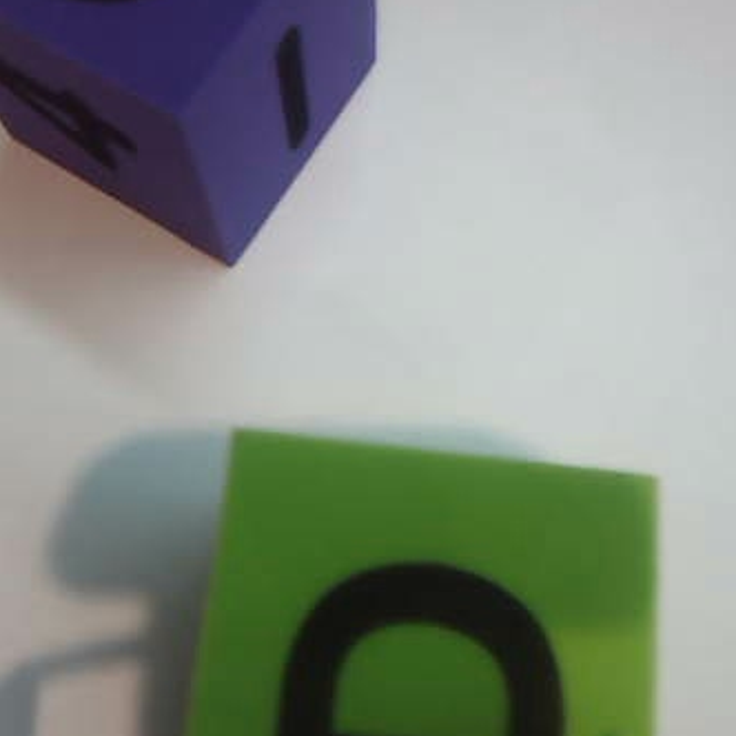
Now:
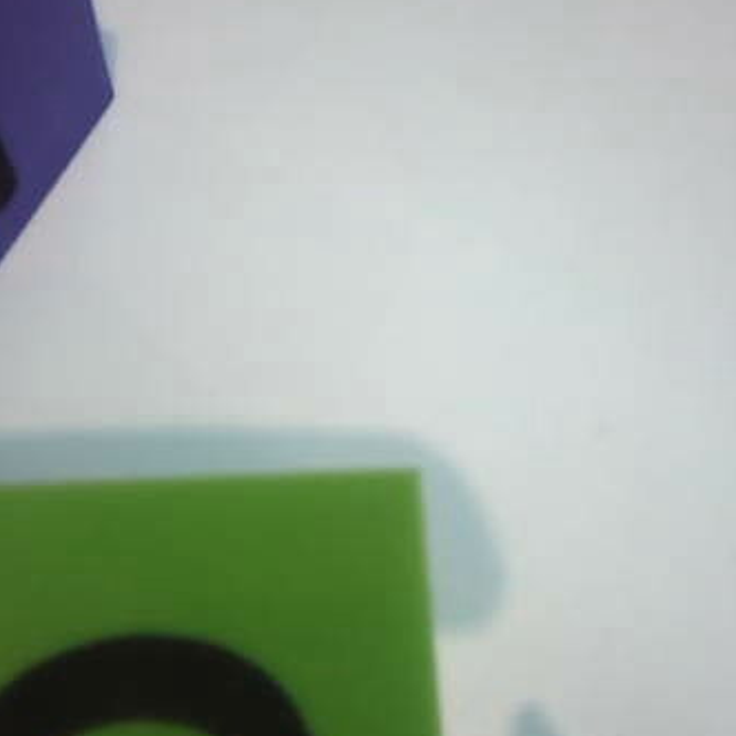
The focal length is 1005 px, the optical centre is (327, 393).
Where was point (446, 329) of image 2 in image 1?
[643, 258]
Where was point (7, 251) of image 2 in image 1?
[292, 183]
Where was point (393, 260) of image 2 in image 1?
[601, 200]
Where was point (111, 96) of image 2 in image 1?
[374, 60]
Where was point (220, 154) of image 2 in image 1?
[460, 109]
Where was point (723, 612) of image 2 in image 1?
out of view
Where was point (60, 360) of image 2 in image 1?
[330, 269]
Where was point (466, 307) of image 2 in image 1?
[661, 241]
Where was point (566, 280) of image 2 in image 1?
out of view
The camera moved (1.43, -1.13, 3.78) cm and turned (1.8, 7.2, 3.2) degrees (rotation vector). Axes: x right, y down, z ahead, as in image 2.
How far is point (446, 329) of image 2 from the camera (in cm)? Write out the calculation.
Match in image 1: (643, 258)
Lens distortion: small
Corrected for the turn = (643, 258) rotated by (-1.8, -7.2, -3.2) degrees = (501, 280)
Parallax in x = 501 - 446 = 55 px
Pixels from centre = 501 - 327 = 174 px
Depth = (focal length · move right - pixels from centre · move ahead) / parallax = (1005 · 1.43 - 174 · 3.78) / 55 = (1437.15 - 657.72) / 55 = 779.43 / 55 = 14.2 cm
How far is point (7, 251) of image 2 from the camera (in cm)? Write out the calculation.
Match in image 1: (292, 183)
Lens distortion: small
Corrected for the turn = (292, 183) rotated by (-1.8, -7.2, -3.2) degrees = (154, 219)
Parallax in x = 154 - 7 = 147 px
Pixels from centre = 154 - 327 = -173 px
Depth = (focal length · move right - pixels from centre · move ahead) / parallax = (1005 · 1.43 - (-173) · 3.78) / 147 = (1437.15 - (-653.94)) / 147 = 2091.09 / 147 = 14.2 cm
